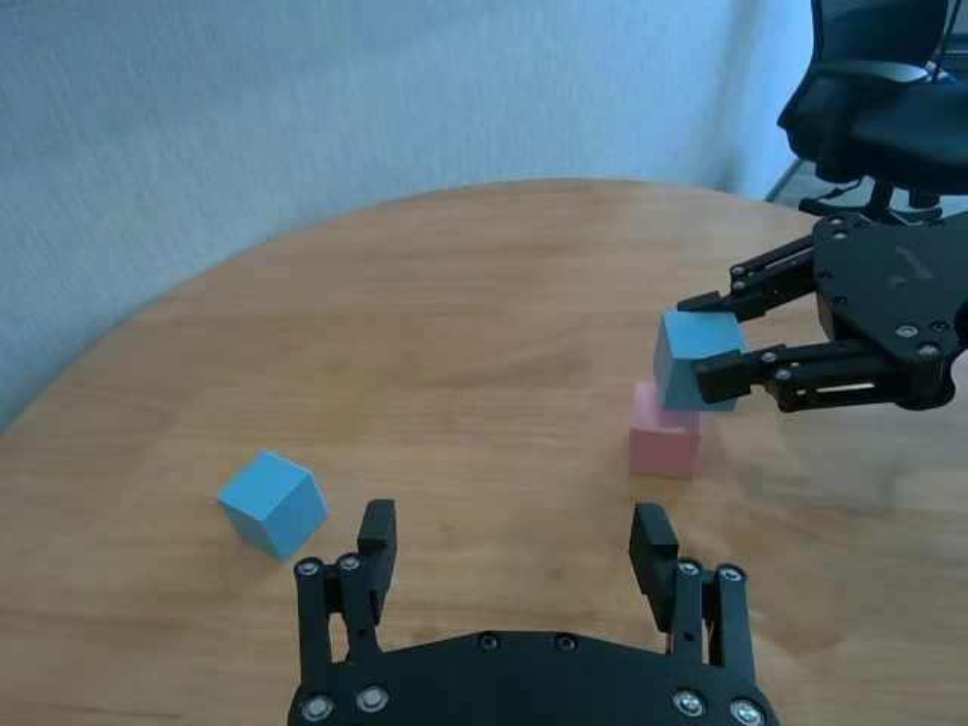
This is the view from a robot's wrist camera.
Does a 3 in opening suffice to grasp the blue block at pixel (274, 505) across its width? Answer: Yep
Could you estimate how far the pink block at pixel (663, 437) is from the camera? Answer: Roughly 25.7 cm from the viewpoint.
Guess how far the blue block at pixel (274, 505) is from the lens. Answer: Around 24.7 cm.
